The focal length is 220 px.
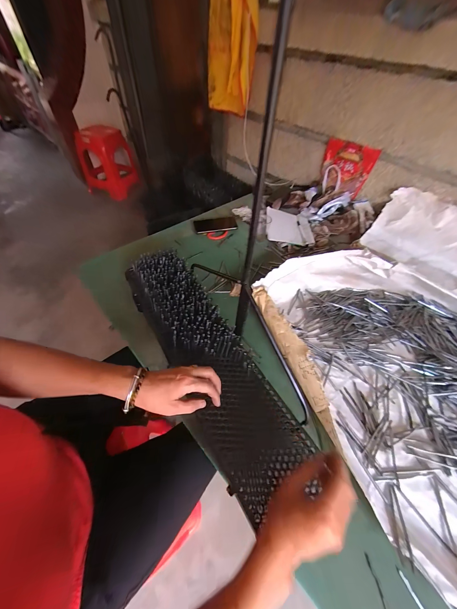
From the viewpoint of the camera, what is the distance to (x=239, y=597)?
22.7 cm

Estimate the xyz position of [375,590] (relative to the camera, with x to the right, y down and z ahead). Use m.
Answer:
(0.217, 0.423, 0.322)

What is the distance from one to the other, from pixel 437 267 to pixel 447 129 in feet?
1.417

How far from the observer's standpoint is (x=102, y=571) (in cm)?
32.9

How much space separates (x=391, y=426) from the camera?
44.6cm

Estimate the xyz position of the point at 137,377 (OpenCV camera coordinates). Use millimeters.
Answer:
(-131, 106, 315)

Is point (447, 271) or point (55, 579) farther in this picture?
point (447, 271)

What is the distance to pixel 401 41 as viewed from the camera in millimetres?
634

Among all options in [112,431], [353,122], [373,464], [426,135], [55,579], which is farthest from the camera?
[353,122]

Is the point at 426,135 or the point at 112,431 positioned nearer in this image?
the point at 112,431

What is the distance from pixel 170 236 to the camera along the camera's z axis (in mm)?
796

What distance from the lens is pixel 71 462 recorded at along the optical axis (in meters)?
0.341

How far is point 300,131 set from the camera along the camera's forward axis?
973 millimetres

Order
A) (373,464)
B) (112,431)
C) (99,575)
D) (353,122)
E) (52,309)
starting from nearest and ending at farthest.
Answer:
(99,575) → (373,464) → (112,431) → (353,122) → (52,309)

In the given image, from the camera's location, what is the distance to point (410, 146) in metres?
0.769

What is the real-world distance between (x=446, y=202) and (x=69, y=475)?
125.6 cm

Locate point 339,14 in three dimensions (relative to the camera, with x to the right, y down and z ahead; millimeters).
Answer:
(367, -961, 721)

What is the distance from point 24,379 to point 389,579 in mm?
602

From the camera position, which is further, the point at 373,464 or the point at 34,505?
the point at 373,464

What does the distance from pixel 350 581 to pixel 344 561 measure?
20 mm

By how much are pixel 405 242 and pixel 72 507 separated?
3.769ft

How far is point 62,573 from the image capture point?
23.4cm

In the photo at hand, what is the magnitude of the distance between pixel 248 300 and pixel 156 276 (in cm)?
24.9
